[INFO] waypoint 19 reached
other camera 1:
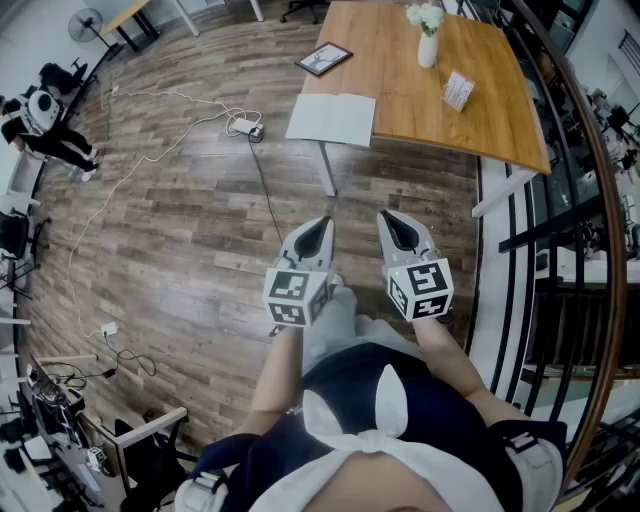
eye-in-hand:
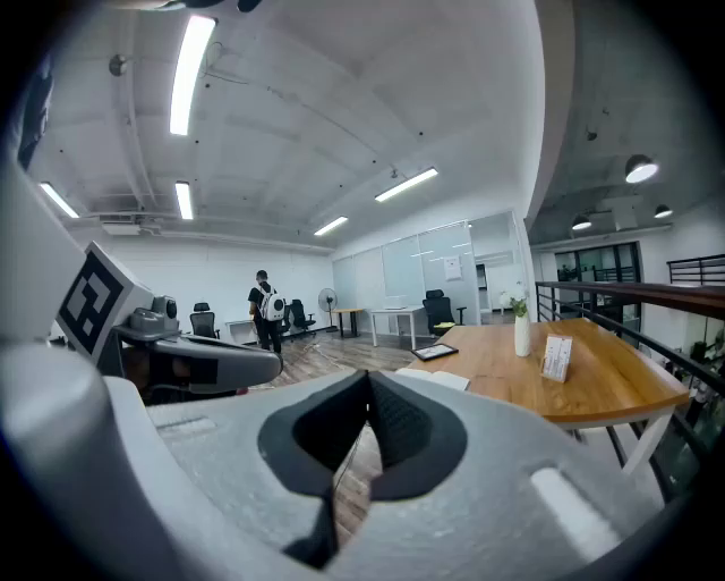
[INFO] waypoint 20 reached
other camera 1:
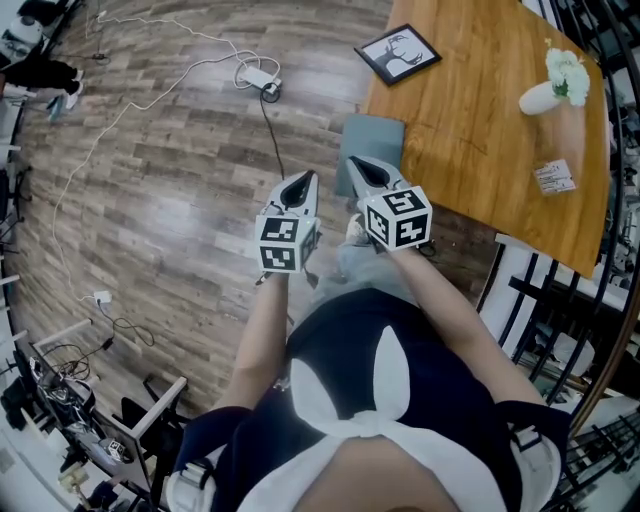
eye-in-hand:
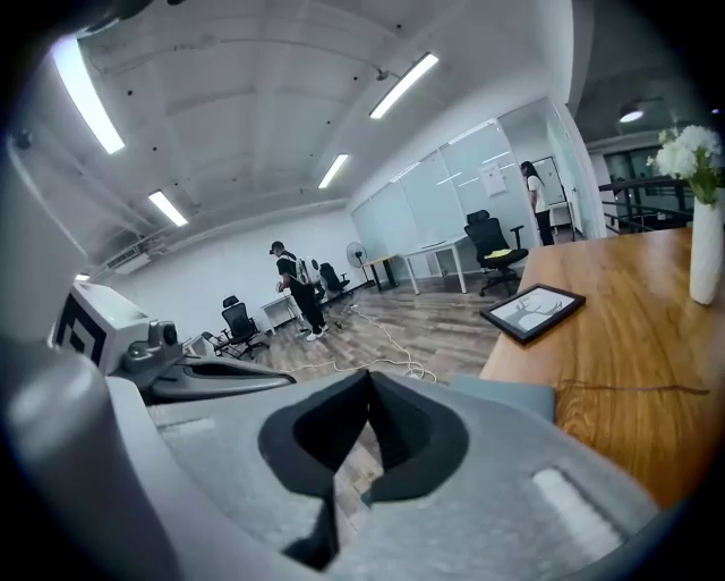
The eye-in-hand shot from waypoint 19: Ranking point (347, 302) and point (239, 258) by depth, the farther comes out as point (347, 302).
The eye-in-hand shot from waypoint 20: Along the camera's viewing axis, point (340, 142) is 303 cm out.
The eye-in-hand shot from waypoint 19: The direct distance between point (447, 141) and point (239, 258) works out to 537 cm.
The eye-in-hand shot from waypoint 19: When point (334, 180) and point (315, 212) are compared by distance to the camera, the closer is point (334, 180).
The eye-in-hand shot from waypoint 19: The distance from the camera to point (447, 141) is 225 cm.
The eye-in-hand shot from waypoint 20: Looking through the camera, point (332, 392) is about 8 cm away.
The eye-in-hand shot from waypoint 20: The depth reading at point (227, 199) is 334 cm.
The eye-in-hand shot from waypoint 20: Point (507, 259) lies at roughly 162 cm from the camera.
